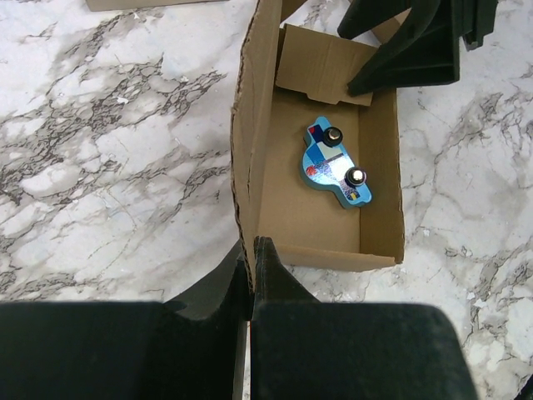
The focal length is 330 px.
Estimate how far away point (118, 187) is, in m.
0.25
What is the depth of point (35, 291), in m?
0.22
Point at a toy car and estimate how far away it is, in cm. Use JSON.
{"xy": [328, 168], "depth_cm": 26.5}
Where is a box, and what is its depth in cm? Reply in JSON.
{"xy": [296, 70], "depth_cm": 26.7}
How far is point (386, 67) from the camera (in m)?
0.24
